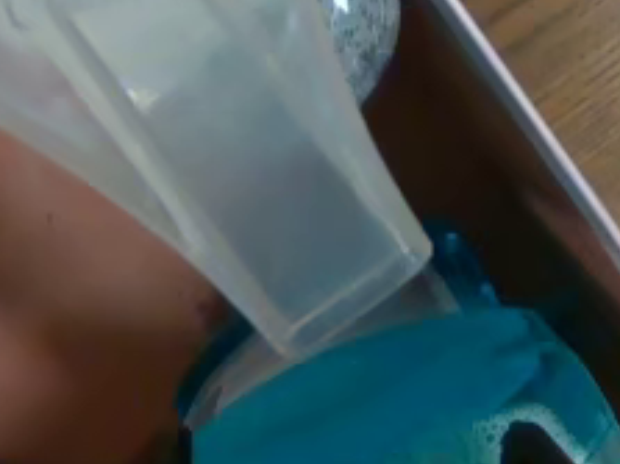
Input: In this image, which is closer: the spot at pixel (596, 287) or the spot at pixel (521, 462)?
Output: spot at pixel (521, 462)
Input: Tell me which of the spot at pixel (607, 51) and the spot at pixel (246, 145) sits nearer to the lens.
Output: spot at pixel (246, 145)
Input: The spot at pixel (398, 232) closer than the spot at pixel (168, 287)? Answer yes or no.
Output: yes
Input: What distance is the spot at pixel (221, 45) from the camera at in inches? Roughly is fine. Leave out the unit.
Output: 2
